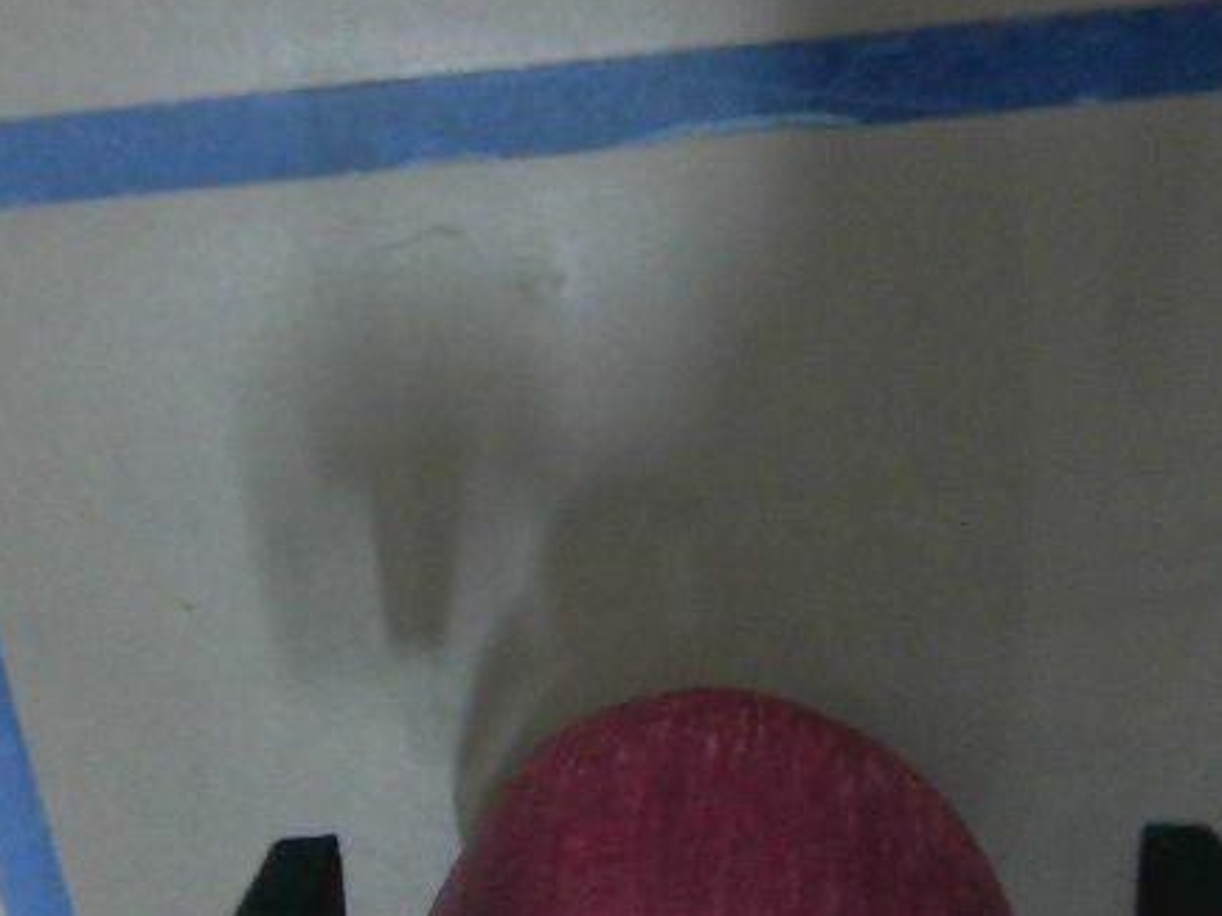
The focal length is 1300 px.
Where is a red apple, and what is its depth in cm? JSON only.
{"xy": [714, 878], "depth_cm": 13.7}
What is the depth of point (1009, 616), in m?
0.168
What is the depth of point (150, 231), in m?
0.153
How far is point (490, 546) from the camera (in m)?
0.166
